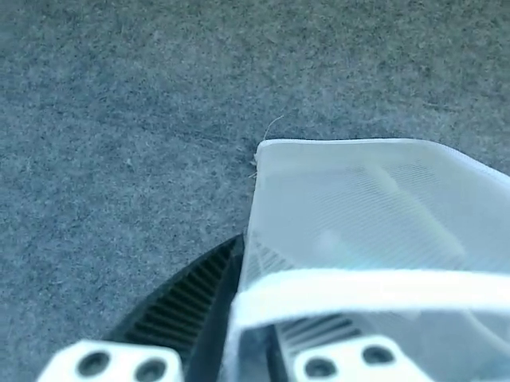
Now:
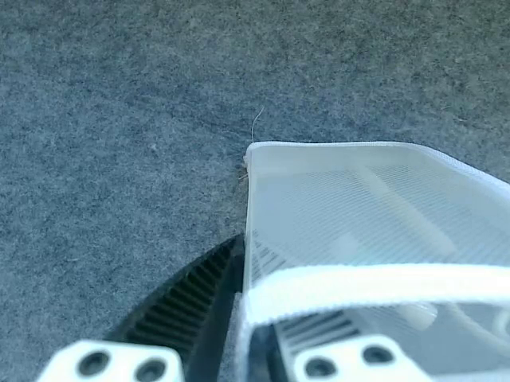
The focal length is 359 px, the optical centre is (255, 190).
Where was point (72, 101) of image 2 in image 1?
[44, 125]
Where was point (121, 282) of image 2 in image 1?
[108, 301]
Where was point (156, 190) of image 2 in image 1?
[135, 205]
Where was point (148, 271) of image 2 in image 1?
[134, 287]
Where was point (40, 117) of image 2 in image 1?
[13, 143]
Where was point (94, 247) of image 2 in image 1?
[77, 268]
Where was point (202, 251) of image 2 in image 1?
[186, 261]
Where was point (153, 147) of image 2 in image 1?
[128, 162]
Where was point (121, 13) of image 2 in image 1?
[85, 33]
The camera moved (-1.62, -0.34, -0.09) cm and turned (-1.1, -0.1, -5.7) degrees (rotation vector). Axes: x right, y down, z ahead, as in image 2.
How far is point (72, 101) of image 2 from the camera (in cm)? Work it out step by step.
In image 1: (44, 125)
Lens distortion: small
Corrected for the turn = (44, 125) rotated by (1.1, 0.1, 5.7) degrees = (52, 97)
Disparity in x = 52 − 72 = -20 px
Pixels from centre = 52 − 255 = -203 px
Depth = (focal length × move right − pixels from centre × move ahead) ÷ disparity = (359 × (-1.62) − (-203) × (-0.09)) ÷ (-20) = (-581.58 − 18.27) ÷ (-20) = -599.85 ÷ (-20) = 30.0 cm
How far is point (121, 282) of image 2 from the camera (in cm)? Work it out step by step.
In image 1: (108, 301)
Lens distortion: small
Corrected for the turn = (108, 301) rotated by (1.1, 0.1, 5.7) degrees = (100, 278)
Disparity in x = 100 − 121 = -21 px
Pixels from centre = 100 − 255 = -155 px
Depth = (focal length × move right − pixels from centre × move ahead) ÷ disparity = (359 × (-1.62) − (-155) × (-0.09)) ÷ (-21) = (-581.58 − 13.95) ÷ (-21) = -595.53 ÷ (-21) = 28.4 cm
